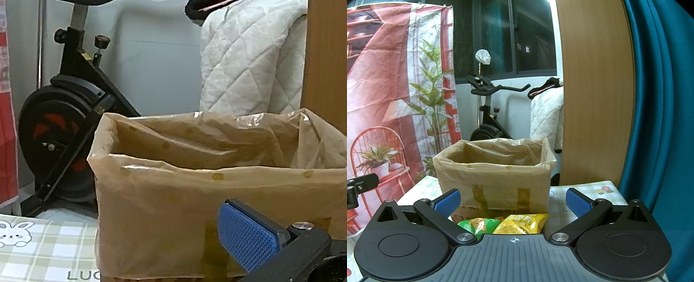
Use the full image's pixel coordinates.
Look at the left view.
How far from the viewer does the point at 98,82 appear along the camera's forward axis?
1.39m

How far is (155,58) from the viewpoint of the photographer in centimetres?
158.5

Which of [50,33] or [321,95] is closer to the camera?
[321,95]

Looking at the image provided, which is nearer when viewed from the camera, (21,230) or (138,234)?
(138,234)

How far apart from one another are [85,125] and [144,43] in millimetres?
428

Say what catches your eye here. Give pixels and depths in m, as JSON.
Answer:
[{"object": "table", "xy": [32, 255], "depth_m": 0.586}]

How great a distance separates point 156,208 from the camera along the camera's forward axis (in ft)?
1.28

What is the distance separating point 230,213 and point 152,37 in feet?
4.91

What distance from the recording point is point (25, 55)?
1.67 m

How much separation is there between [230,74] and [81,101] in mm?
613

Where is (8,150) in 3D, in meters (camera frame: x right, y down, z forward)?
(-0.544, 0.036, 1.254)

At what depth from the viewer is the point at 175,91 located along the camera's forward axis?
5.222 feet

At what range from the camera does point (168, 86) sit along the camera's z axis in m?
1.60

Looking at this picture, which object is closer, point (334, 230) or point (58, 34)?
point (334, 230)

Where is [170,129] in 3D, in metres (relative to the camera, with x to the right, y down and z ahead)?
(-0.004, -0.017, 0.572)

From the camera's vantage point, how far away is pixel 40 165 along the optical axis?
5.158 ft

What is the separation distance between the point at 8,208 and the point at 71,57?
0.59 metres

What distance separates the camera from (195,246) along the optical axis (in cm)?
40.7
